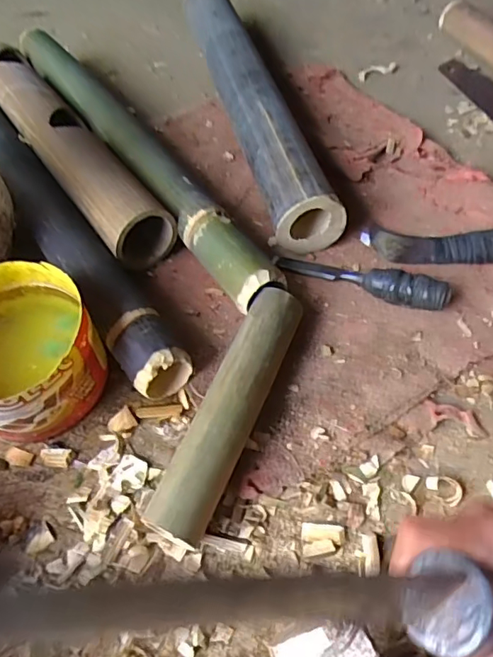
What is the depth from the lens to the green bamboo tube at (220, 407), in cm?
49.3
